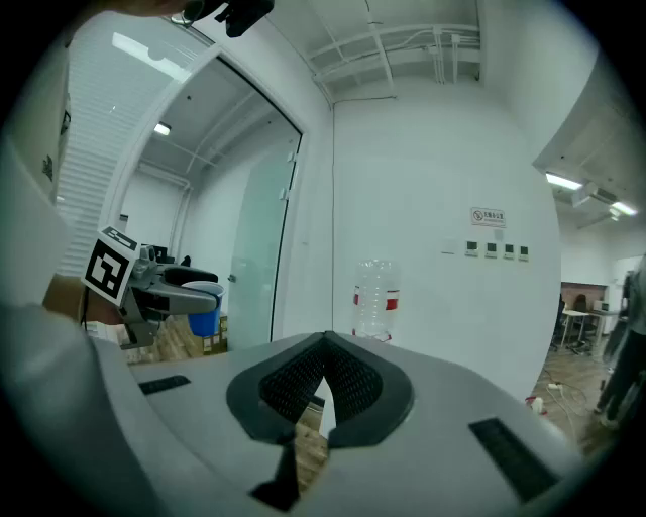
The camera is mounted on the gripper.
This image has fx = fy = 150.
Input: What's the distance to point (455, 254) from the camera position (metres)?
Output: approximately 0.744 meters
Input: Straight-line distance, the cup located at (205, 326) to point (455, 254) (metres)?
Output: approximately 1.120 meters
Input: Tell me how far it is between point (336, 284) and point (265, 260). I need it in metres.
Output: approximately 0.545 meters
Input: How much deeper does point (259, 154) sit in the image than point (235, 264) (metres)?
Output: approximately 0.286 meters
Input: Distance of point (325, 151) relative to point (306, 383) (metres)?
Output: approximately 1.566 meters
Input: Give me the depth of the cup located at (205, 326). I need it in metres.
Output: approximately 0.185 meters
